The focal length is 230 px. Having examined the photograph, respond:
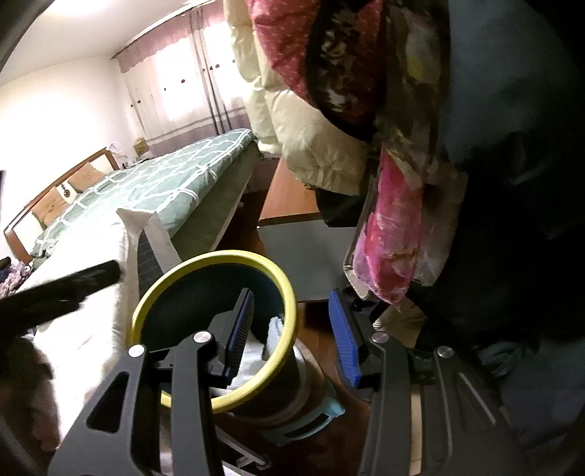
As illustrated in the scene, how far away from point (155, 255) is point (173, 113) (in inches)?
116.93

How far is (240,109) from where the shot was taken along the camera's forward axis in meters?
2.526

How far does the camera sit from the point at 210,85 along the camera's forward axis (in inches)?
89.89

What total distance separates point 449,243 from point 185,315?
0.367 meters

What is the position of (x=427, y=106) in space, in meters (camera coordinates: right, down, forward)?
(0.078, -0.076, 0.094)

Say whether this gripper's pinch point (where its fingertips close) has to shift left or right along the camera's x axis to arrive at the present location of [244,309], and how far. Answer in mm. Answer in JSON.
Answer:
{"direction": "left", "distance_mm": 23}

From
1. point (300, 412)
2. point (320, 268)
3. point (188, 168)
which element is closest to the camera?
point (300, 412)

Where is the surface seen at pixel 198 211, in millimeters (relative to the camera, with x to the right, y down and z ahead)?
(-461, -140, 1064)

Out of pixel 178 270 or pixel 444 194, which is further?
pixel 178 270

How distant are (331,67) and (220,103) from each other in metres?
2.996

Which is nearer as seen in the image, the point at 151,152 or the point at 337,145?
the point at 337,145

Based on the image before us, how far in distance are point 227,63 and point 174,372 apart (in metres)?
3.159

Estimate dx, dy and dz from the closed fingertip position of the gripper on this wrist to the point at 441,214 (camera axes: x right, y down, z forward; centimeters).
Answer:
(10.6, -5.4, 0.3)

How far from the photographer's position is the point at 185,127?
2.643 metres

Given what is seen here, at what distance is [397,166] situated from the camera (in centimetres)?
12.4

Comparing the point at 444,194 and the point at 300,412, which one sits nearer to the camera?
the point at 444,194

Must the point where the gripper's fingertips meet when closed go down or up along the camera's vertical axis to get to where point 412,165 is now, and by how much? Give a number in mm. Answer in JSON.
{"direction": "up", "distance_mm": 81}

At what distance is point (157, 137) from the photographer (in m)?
2.708

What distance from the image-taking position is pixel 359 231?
272 millimetres

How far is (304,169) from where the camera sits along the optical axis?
0.244 metres

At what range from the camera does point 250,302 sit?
4.45 inches

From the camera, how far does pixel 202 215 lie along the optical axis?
1.090m

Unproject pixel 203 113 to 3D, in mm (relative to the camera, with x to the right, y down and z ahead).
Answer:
(-1170, -1695, 2530)

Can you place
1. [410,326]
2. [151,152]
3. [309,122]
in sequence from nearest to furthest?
1. [309,122]
2. [410,326]
3. [151,152]

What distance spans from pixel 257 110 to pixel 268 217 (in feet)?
1.227

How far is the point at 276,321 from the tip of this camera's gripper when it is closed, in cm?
21.8

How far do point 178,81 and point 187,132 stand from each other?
0.798m
